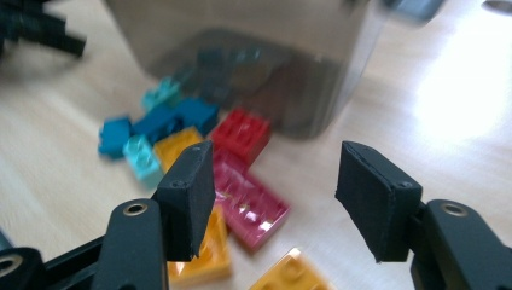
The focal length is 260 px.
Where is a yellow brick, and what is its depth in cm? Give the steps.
Location: (169, 148)
Edge pixels: (159, 159), (195, 128)
Span in pixels = √((195 - 159)² + (159 - 128)²) = 48 px
Real span ≈ 3.3 cm
Distance from the camera = focal length × real span / span in pixels = 260 × 3.3 / 48 = 17.9 cm
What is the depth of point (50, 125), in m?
0.225
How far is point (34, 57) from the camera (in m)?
0.297
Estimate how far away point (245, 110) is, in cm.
20.3
